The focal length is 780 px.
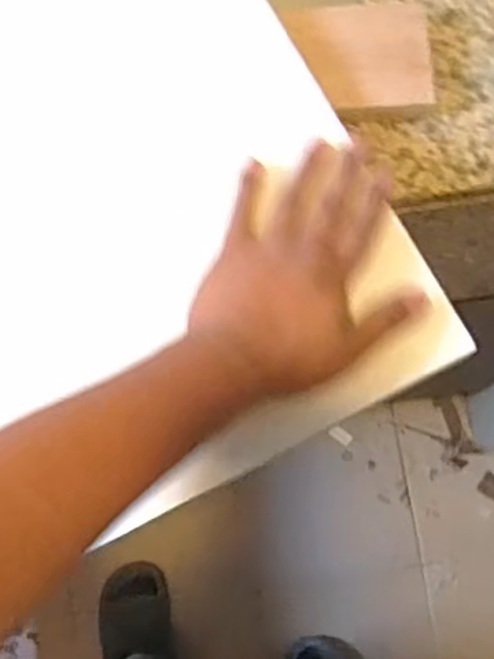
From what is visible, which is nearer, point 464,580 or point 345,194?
point 345,194

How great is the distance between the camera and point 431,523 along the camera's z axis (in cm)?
133.4

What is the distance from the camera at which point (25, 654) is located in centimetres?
128.9

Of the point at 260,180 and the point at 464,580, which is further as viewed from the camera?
the point at 464,580

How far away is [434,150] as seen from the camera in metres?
0.557

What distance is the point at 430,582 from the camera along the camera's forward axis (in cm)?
130.9

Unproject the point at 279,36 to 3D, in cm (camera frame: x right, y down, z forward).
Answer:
(2.1, -19.4, 54.2)

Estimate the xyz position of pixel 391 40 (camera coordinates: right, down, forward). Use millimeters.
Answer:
(100, -198, 563)

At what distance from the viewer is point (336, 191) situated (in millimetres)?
498

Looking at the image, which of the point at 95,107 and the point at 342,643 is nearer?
the point at 95,107

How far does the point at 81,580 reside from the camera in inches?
51.41

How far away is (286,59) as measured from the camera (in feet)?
1.771

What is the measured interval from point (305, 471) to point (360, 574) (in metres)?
0.203

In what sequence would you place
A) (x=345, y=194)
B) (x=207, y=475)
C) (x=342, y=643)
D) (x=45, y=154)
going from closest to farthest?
(x=207, y=475) < (x=345, y=194) < (x=45, y=154) < (x=342, y=643)

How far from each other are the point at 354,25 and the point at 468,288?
0.289m

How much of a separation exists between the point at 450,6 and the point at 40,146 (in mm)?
312

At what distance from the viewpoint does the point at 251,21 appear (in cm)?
55.0

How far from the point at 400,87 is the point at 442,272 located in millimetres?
191

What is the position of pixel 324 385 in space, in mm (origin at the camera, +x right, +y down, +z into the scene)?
(45, 33, 456)

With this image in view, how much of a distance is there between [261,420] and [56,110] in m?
0.280

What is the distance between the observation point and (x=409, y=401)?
1392 mm

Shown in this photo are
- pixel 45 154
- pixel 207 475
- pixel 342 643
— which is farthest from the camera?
pixel 342 643

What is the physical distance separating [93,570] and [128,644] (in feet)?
0.460
